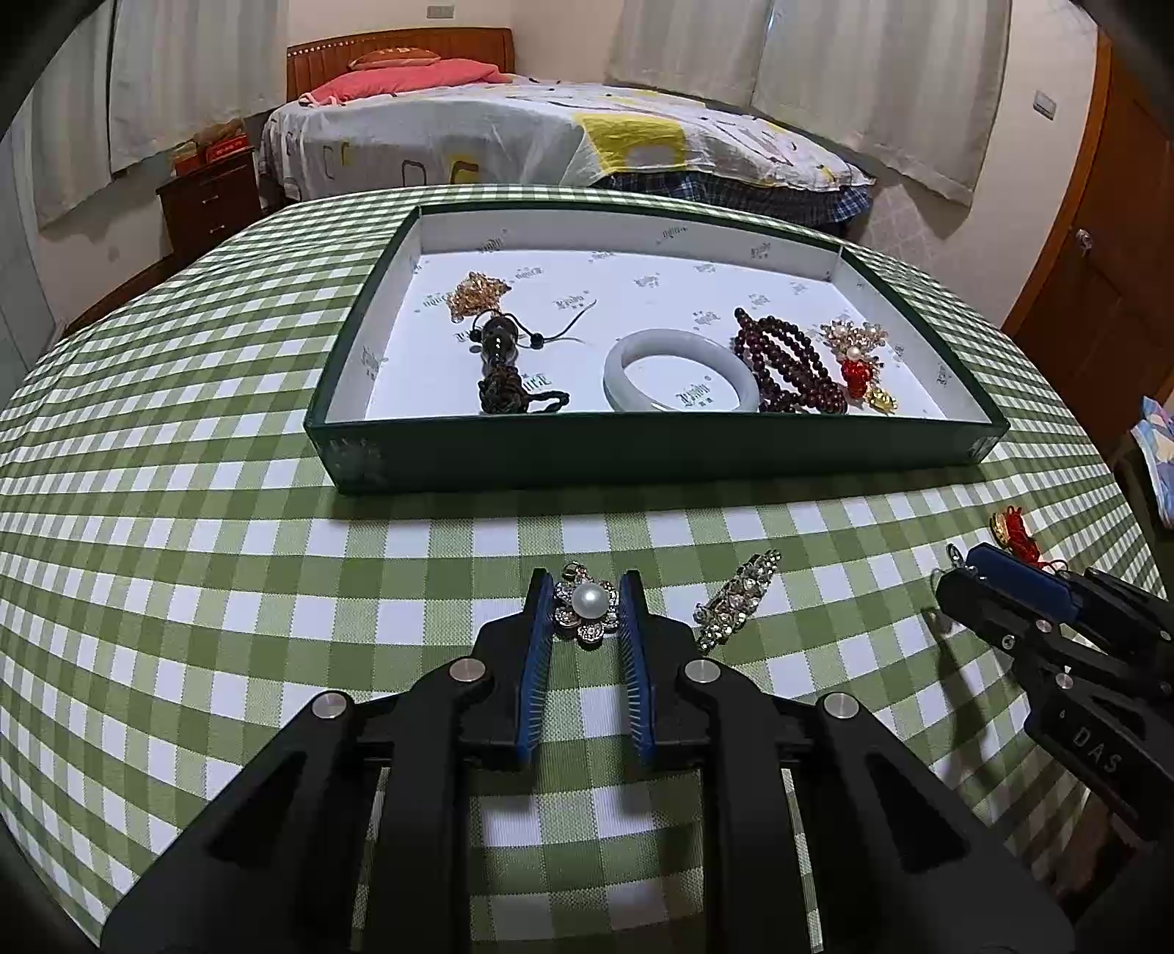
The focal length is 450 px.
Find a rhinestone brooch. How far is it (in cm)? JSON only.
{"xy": [585, 604], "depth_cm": 12.6}
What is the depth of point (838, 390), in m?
0.198
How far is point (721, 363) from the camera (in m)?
0.205
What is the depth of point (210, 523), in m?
0.127
